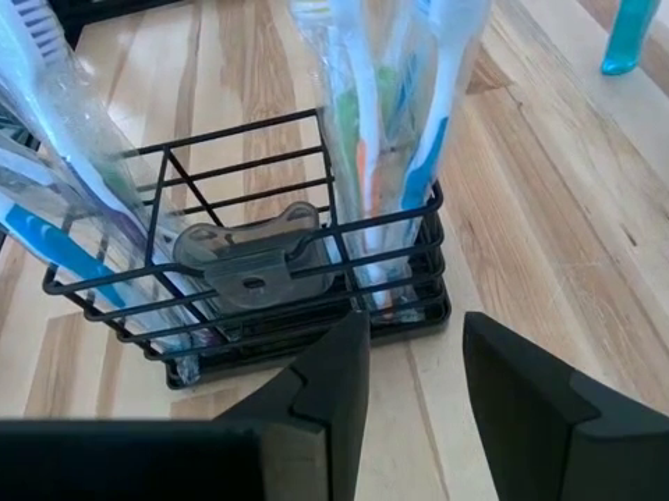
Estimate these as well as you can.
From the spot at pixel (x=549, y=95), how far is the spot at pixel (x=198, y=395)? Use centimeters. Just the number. 31.1
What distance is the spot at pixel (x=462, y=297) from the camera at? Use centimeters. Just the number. 24.7
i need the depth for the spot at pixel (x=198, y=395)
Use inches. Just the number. 9.8
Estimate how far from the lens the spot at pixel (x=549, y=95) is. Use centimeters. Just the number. 32.3
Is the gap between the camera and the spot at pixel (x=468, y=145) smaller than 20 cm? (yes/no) No
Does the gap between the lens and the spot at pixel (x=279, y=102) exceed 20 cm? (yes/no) Yes
